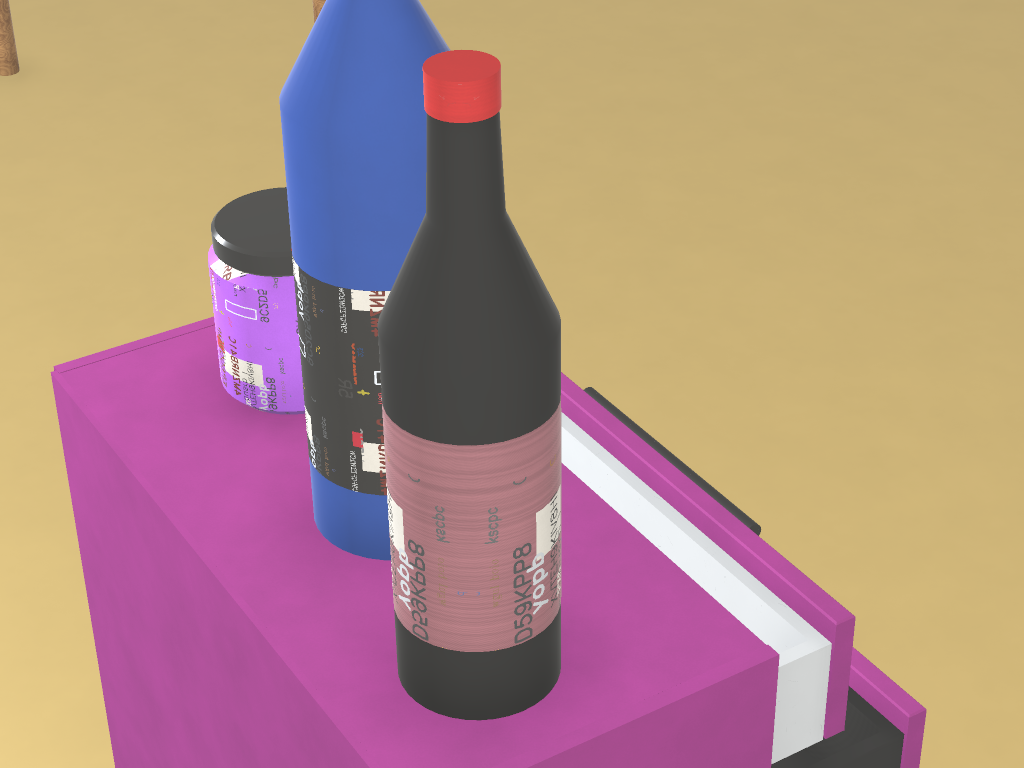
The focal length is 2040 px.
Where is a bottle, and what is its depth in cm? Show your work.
Position in the image: (472, 424)
Endpoints: (381, 385), (560, 385)
Size in the image = 560 - 381 = 179 px
True size ≈ 7.4 cm
Depth = focal length · true size / size in the image = 2040 · 7.4 / 179 = 84.3 cm
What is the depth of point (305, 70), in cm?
89.9
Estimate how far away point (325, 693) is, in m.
0.931
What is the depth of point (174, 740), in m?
1.174
